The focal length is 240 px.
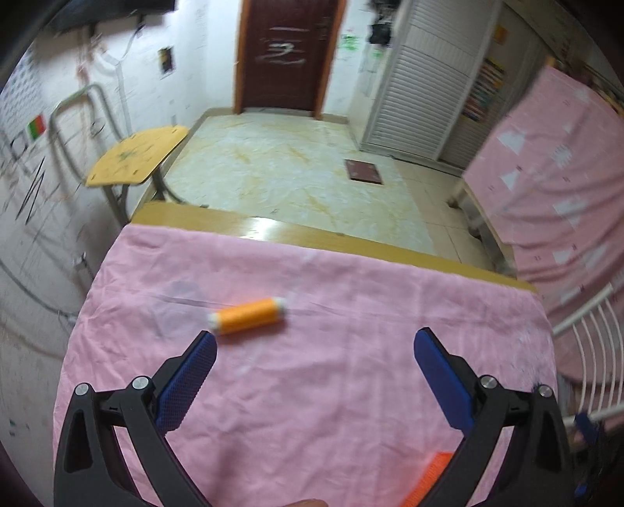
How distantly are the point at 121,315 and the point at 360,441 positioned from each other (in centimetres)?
21.3

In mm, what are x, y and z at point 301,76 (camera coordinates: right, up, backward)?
(-116, 1836, -1784)

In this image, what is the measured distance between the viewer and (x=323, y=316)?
0.187m

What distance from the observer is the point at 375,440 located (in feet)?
0.453

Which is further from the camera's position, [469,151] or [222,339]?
[469,151]

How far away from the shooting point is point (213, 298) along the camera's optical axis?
0.178m

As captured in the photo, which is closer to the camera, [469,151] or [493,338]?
[493,338]

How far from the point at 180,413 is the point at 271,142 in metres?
1.999

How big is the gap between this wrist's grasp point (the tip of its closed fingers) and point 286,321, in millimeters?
54

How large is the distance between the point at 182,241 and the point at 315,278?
126mm

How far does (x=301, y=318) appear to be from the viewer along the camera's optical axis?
0.184 m

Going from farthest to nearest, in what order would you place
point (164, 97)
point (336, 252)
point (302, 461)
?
1. point (164, 97)
2. point (336, 252)
3. point (302, 461)

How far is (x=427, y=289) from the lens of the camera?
0.215 metres

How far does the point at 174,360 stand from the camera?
7.8 centimetres

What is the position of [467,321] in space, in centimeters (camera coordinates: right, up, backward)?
(16.0, -5.7, -20.6)

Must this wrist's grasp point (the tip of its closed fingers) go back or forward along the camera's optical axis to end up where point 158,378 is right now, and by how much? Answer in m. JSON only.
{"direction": "back", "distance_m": 0.064}

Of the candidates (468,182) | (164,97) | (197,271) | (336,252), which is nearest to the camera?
(197,271)

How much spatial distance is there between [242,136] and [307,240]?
1.938m

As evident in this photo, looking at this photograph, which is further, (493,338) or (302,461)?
(493,338)

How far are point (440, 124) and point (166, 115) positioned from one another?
216.3cm

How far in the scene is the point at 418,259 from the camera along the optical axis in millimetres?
244

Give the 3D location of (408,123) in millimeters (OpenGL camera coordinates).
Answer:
(800, 1202, -1636)

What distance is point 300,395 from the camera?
151 mm

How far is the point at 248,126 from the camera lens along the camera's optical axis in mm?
1869

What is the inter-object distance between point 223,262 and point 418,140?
2.188m

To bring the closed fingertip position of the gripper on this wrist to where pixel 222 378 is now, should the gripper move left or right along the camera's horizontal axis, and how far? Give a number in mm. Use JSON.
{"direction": "left", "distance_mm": 63}

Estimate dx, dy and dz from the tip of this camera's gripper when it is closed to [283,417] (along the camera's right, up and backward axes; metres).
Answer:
(-0.020, -0.069, -0.009)
